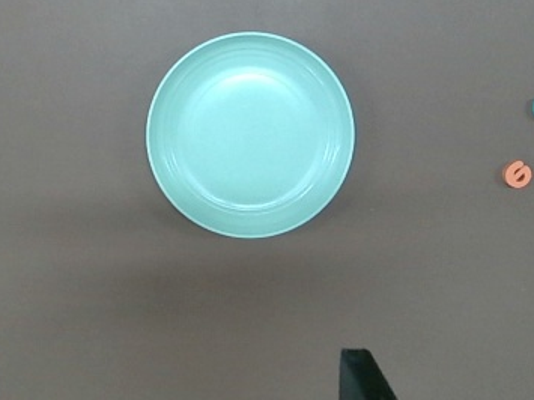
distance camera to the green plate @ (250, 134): 57.0 cm.
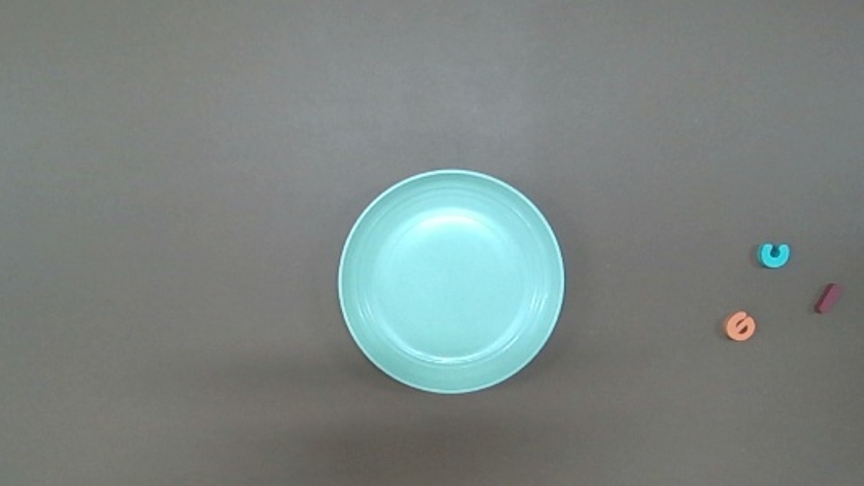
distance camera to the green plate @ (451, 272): 56.5 cm.
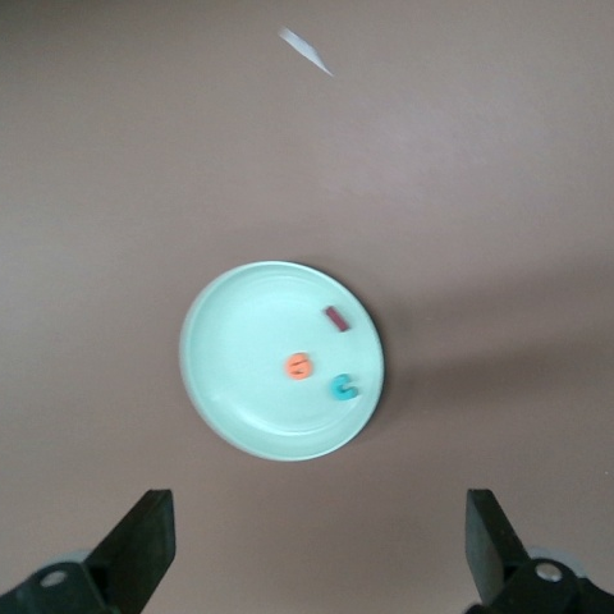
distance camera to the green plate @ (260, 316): 48.3 cm.
